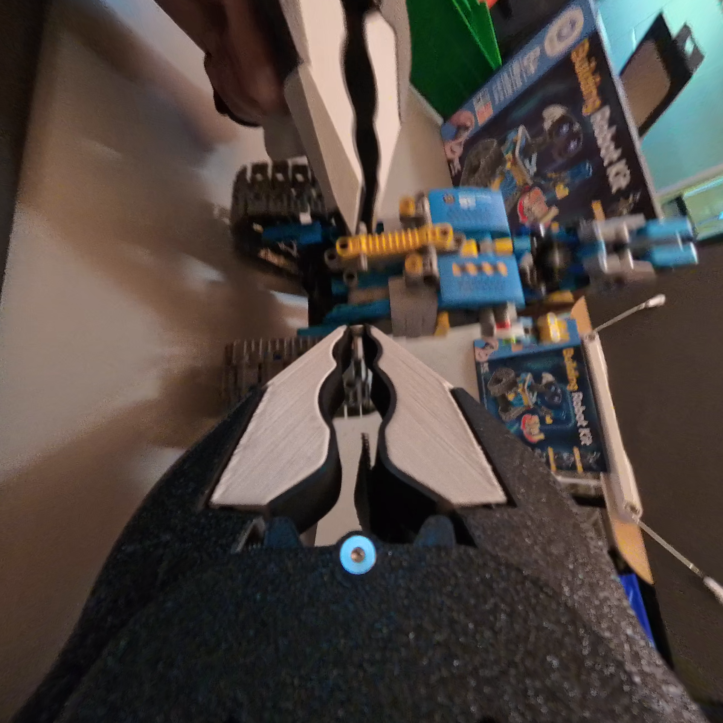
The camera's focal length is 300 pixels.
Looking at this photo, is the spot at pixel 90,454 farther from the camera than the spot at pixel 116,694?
yes
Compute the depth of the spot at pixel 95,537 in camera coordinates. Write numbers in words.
one hundred thirty-eight millimetres
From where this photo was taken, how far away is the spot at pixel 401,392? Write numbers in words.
ninety-three millimetres
